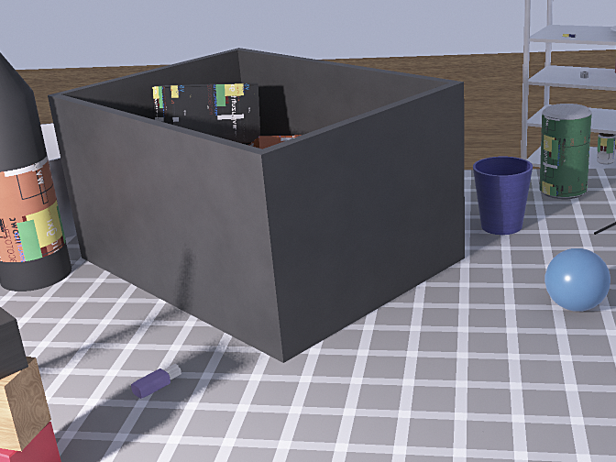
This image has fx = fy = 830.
The real-world distance between the bottle @ x=10, y=168 and the box @ x=211, y=109 is approximately 252 millimetres.
The image puts the box @ x=211, y=109 at a depth of 1064 millimetres.
Weighing point x=607, y=450 against the bottle @ x=10, y=168 for camera distance, the nearer is point x=607, y=450.
